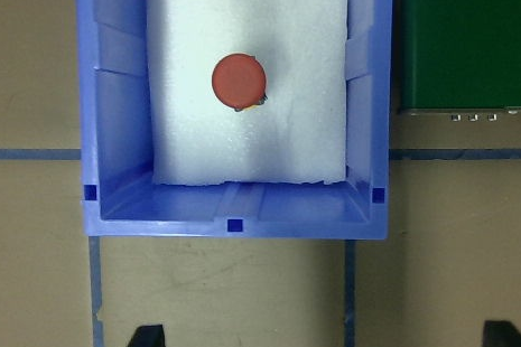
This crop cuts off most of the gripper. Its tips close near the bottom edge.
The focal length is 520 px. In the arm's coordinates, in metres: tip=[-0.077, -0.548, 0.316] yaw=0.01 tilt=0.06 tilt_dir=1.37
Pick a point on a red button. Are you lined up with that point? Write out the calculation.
Red button: pixel (238, 76)
Where the gripper would land: (297, 223)
Offset right in the picture ≈ -0.039 m
Offset up in the picture ≈ 0.098 m
Picture right, in the arm's axes = (cos(yaw), sin(yaw)) = (cos(0.01), sin(0.01)) = (1.000, 0.010)
Picture up, in the arm's axes = (-sin(yaw), cos(yaw)) = (-0.010, 1.000)
Move = offset right × picture right + offset up × picture up = -0.039 × (1.000, 0.010) + 0.098 × (-0.010, 1.000) = (-0.040, 0.098) m
Target = tip + move = (-0.077, -0.548) + (-0.040, 0.098) = (-0.117, -0.450) m
Distance to move = √((-0.040)² + 0.098²) = 0.106 m
Lined up (within 0.02 m)? 0.106 ≥ 0.02, so no
